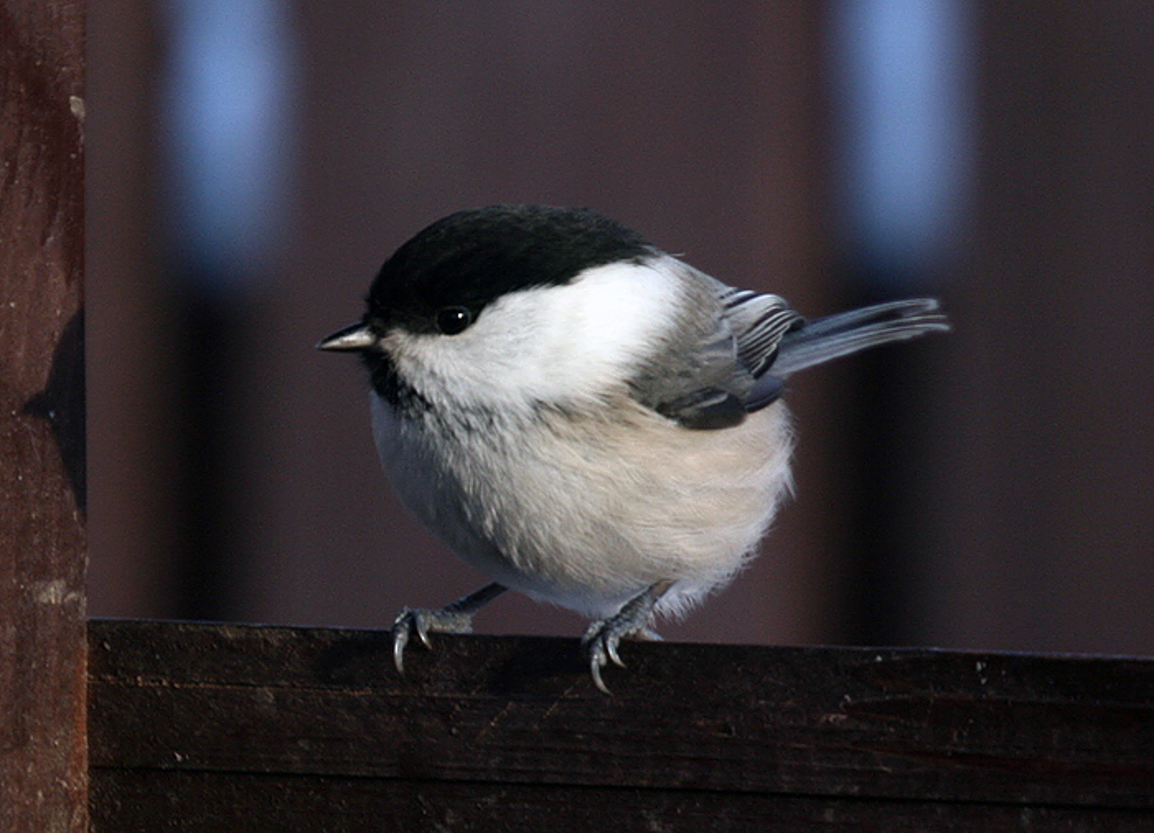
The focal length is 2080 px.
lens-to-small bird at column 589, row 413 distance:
30.1 centimetres
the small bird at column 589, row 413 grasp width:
6.7 centimetres
